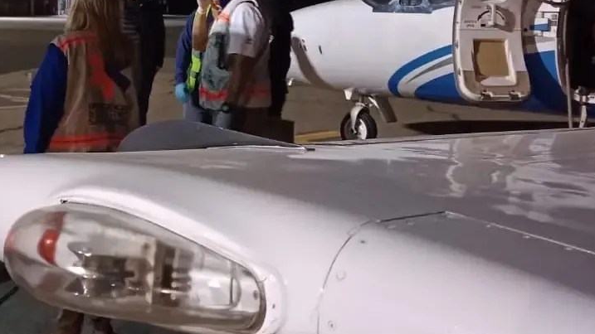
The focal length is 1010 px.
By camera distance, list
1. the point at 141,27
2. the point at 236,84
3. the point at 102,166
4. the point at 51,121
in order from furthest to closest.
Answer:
the point at 141,27 > the point at 236,84 > the point at 51,121 > the point at 102,166

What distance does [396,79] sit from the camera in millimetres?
10708

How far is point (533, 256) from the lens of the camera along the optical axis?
142 cm

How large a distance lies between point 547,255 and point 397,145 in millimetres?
1130

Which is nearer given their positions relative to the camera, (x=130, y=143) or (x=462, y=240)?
(x=462, y=240)

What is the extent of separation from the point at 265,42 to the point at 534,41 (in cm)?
462

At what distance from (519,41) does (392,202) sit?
8440 millimetres

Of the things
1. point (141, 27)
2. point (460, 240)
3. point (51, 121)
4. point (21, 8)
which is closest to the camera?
point (460, 240)

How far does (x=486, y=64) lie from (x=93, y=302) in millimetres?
8913

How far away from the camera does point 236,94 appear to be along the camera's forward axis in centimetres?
591

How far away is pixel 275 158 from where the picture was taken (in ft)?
6.84

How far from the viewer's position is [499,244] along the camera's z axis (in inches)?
57.7

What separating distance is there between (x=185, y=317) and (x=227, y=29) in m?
4.32

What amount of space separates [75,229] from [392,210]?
0.52 metres

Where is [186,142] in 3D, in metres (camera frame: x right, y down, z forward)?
(-0.27, -0.06, 2.41)

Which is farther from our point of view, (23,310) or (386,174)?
(23,310)

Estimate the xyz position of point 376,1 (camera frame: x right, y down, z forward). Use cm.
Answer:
(84, -177, 1078)

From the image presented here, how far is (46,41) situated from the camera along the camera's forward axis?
84.1 feet

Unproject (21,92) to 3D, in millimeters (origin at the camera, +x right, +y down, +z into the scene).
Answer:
(-3923, -1053, 14083)

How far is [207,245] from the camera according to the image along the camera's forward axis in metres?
1.55

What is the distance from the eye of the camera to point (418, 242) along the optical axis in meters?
1.44

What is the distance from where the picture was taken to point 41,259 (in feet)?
5.59

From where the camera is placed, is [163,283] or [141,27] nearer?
[163,283]
